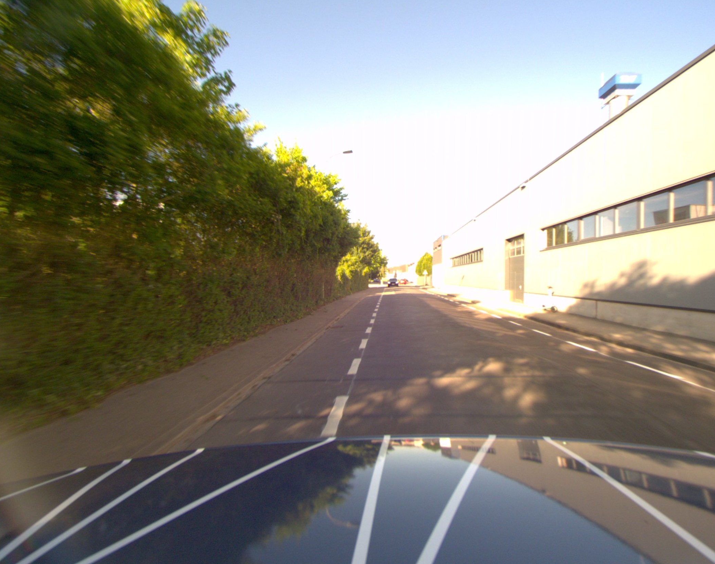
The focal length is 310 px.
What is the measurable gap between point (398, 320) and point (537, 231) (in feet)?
32.6

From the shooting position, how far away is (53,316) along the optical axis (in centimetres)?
381

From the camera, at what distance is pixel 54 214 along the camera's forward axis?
369 centimetres

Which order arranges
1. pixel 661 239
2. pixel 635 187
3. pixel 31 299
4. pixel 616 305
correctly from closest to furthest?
pixel 31 299 → pixel 661 239 → pixel 635 187 → pixel 616 305

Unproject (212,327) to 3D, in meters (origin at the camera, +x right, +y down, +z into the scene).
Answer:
(-3.05, 0.96, 6.99)

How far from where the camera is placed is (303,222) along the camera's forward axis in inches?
322

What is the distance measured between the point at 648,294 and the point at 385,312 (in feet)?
32.0

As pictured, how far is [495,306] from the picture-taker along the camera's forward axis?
16966 millimetres

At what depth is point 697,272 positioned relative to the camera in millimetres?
7193

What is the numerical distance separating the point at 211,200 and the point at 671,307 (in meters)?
11.6

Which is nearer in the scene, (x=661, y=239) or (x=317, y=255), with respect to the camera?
(x=661, y=239)

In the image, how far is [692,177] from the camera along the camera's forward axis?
7.31m

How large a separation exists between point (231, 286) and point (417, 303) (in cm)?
1119

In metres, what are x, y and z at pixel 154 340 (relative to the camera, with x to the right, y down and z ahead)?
(-3.17, 0.92, 5.29)

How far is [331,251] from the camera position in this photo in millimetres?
13536

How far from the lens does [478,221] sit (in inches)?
1061

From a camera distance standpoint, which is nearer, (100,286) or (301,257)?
(100,286)

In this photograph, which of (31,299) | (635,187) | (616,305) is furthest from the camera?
(616,305)

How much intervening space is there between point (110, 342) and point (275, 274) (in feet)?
19.5

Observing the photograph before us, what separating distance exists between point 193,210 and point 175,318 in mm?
1889

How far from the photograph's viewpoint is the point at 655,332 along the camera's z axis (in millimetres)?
8520

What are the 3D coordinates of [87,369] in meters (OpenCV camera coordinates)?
(-3.39, 1.11, 4.32)

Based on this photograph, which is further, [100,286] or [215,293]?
[215,293]
